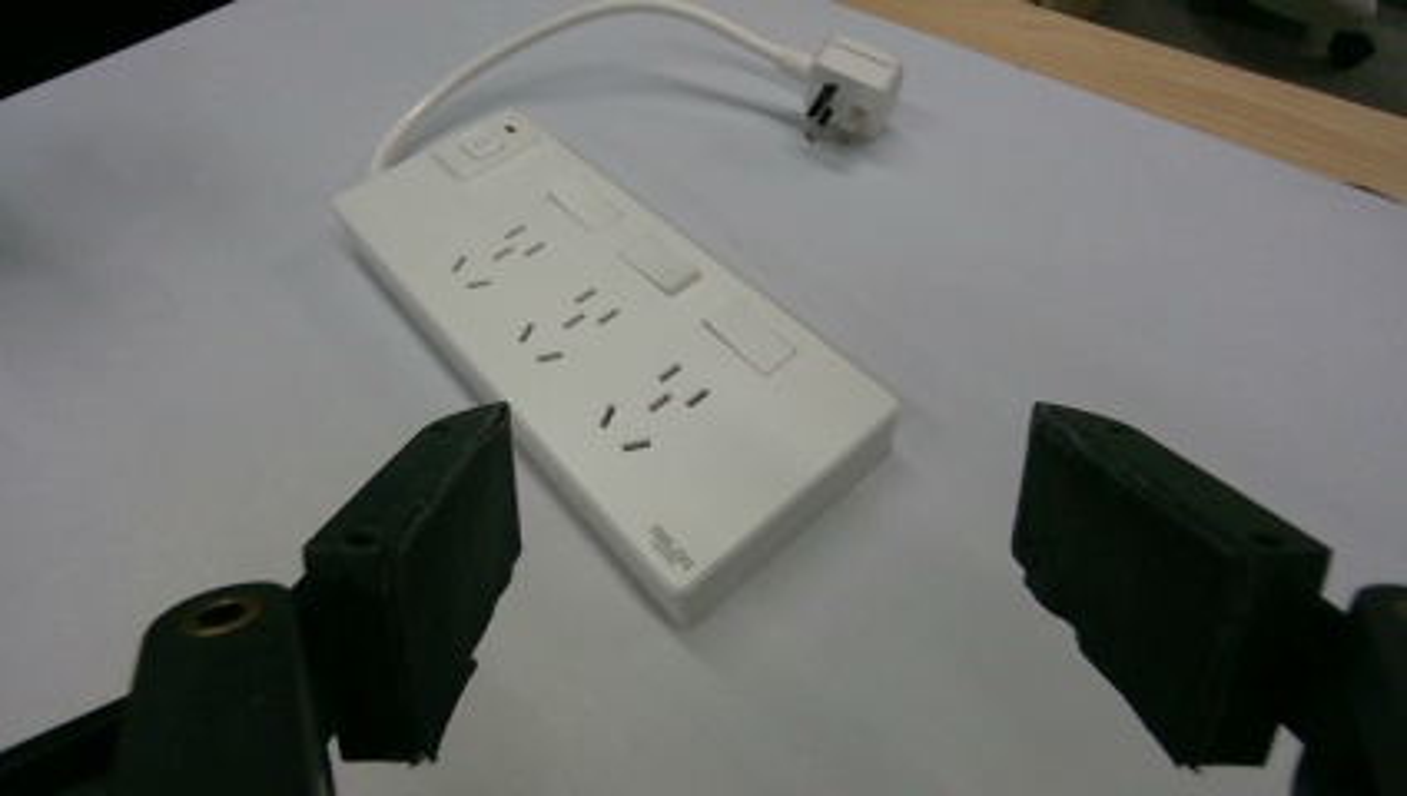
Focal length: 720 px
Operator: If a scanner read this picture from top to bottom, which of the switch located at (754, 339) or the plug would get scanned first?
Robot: The plug.
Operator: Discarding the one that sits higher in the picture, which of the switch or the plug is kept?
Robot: The switch.
